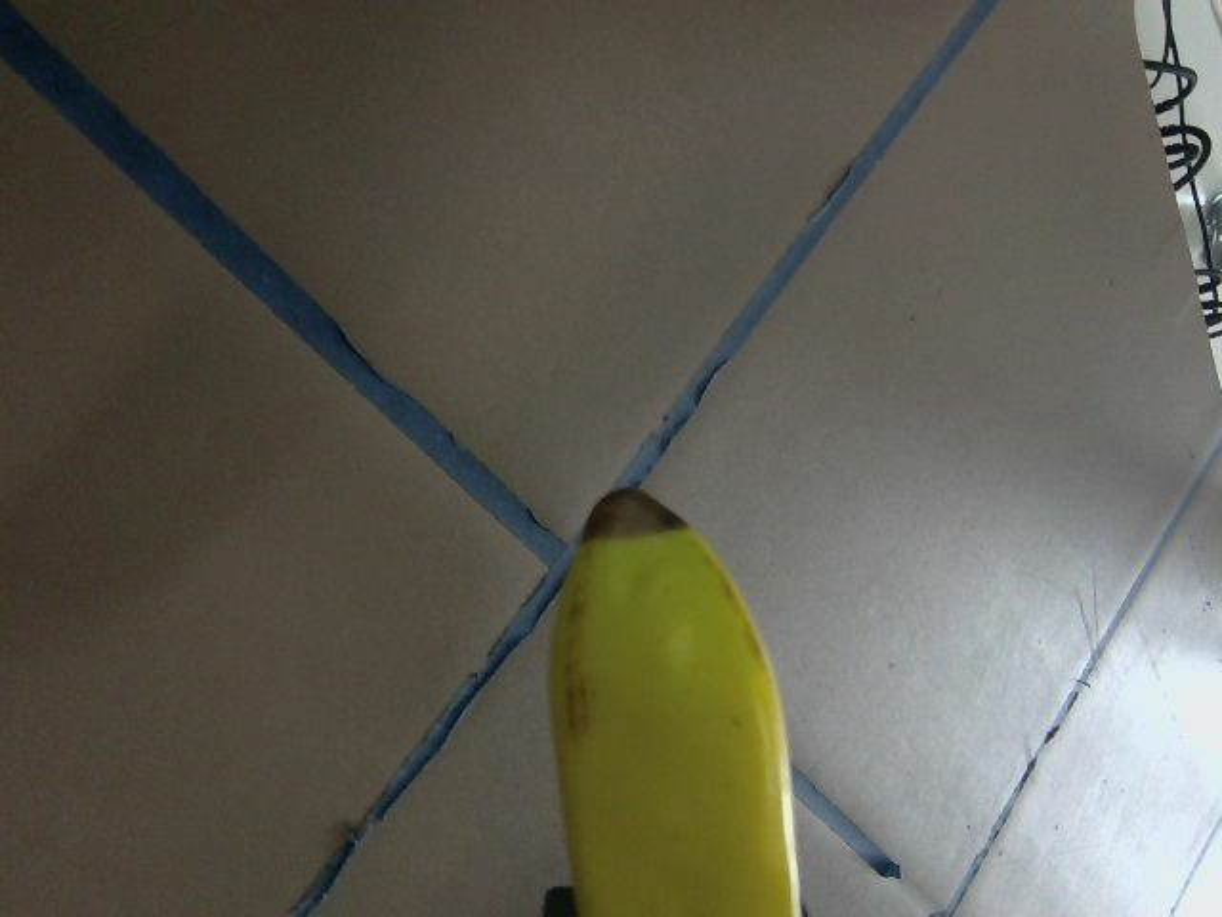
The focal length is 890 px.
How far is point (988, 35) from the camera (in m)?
0.384
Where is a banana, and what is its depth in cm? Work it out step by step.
Pixel: (669, 725)
Edges: (553, 715), (778, 698)
Apparent span = sqrt((778 - 553)^2 + (715 - 698)^2) = 226 px
Real span: about 3.4 cm
Distance from the camera = focal length * real span / apparent span = 890 * 3.4 / 226 = 13.4 cm
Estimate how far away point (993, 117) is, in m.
0.399
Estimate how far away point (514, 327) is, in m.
0.280
